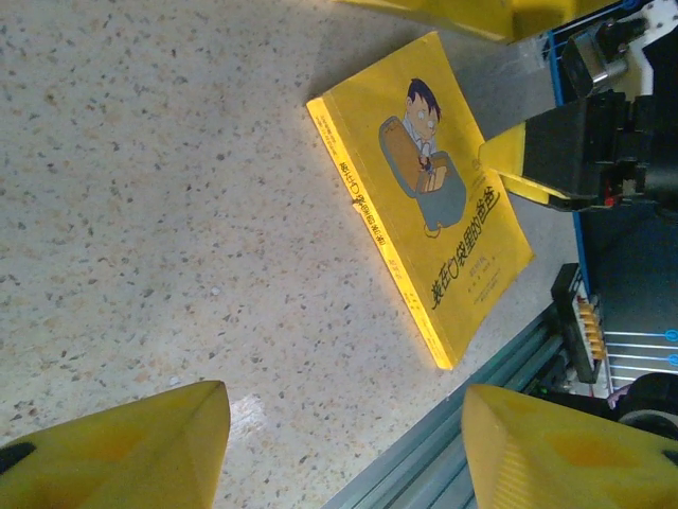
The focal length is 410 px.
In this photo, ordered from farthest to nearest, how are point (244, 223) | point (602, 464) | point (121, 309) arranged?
point (244, 223) > point (121, 309) > point (602, 464)

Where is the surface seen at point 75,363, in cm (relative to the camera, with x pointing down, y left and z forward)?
(3.9, 9.4, 14.6)

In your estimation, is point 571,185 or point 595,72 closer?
point 571,185

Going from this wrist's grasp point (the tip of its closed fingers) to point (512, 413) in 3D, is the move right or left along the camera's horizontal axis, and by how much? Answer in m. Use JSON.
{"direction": "right", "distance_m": 0.030}

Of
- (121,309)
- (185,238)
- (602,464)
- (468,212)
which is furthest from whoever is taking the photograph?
(468,212)

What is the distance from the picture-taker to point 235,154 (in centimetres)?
19.9

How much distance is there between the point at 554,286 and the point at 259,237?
42.3 cm

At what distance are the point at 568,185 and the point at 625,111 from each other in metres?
0.056

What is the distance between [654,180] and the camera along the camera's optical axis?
0.249 metres

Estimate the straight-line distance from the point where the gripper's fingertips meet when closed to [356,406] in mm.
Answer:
162

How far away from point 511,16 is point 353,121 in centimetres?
32.6

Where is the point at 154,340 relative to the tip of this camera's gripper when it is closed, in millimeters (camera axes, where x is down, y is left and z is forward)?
(1, 76, 73)

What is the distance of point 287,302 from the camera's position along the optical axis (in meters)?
0.215

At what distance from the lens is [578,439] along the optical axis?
6.9 cm

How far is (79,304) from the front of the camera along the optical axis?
0.486 ft

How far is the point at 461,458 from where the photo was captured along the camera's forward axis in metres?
0.325

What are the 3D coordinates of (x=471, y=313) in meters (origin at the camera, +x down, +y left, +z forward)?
(0.046, -0.103, 0.319)

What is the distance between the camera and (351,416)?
24.1 centimetres

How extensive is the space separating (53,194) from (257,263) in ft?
0.291

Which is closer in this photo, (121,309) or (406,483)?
(121,309)

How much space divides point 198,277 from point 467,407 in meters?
0.130

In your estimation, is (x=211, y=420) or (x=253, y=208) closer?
(x=211, y=420)

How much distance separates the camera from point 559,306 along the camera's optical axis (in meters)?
0.498

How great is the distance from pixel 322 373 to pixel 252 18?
192 millimetres

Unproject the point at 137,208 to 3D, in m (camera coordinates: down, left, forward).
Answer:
(-0.018, 0.081, 0.165)

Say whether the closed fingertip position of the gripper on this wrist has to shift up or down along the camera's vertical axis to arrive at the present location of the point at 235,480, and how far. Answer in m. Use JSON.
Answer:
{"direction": "down", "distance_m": 0.069}

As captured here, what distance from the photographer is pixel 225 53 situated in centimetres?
19.9
